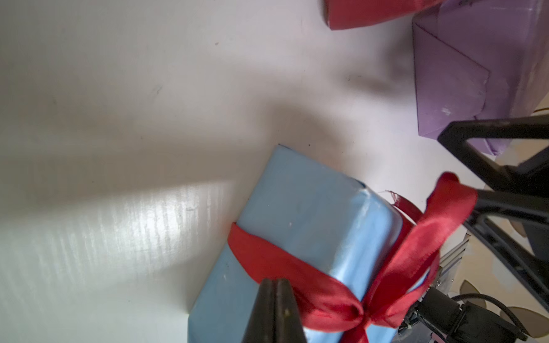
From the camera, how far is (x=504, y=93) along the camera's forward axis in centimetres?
16.9

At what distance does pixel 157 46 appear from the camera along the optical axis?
9.5 cm

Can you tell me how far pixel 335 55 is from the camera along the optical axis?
151mm

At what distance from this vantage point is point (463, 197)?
0.11 meters

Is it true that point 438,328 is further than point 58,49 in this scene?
Yes

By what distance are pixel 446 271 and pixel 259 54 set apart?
0.73 m

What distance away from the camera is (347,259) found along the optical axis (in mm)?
107

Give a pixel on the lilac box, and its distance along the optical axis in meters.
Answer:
(462, 66), 0.177 meters

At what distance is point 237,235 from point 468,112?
0.769ft

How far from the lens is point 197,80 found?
0.11 metres

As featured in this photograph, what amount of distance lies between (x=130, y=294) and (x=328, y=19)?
199mm

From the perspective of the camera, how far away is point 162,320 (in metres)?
0.14

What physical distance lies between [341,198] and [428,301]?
486 mm

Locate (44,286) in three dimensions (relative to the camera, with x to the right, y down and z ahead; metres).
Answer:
(-0.110, 0.052, 0.099)

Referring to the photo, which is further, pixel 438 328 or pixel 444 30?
pixel 438 328

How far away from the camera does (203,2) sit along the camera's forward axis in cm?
9.9

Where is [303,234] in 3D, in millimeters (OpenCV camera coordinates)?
(17, 34, 119)

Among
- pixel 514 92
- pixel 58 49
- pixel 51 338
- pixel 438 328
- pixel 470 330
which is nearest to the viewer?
pixel 58 49
